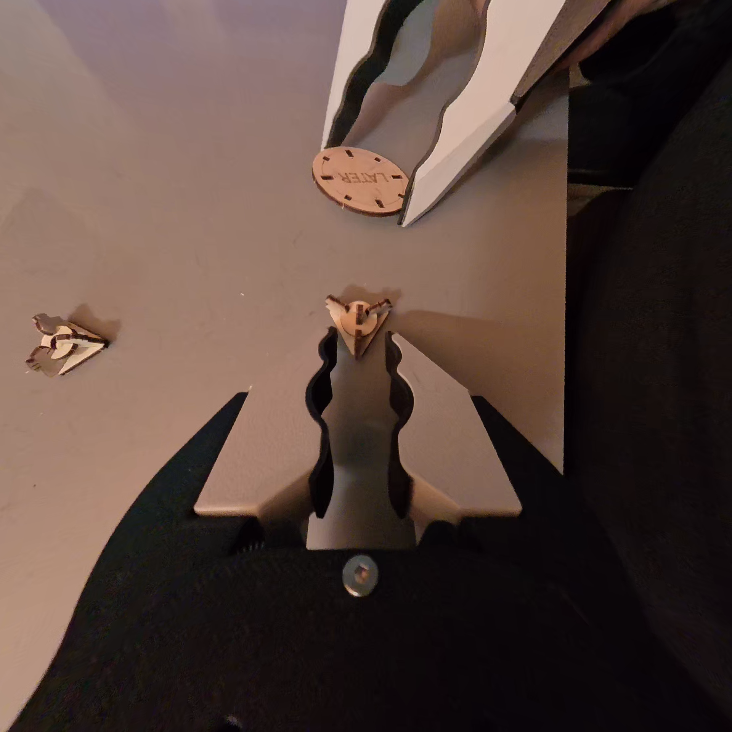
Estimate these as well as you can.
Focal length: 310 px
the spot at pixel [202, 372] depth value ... 15.8 cm
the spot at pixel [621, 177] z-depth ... 23.1 cm
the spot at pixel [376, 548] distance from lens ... 13.7 cm
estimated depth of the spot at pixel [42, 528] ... 14.7 cm
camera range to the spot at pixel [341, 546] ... 13.8 cm
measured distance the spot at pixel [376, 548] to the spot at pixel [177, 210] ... 21.0 cm
